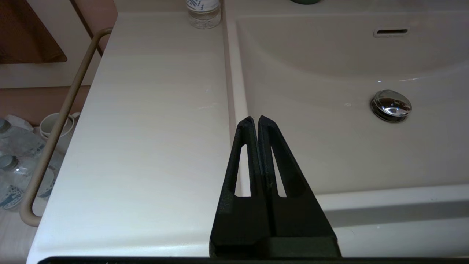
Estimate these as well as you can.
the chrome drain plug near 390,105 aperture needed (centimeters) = 7
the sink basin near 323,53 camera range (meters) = 0.47
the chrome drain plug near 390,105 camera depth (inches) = 18
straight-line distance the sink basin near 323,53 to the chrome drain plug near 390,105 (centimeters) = 16
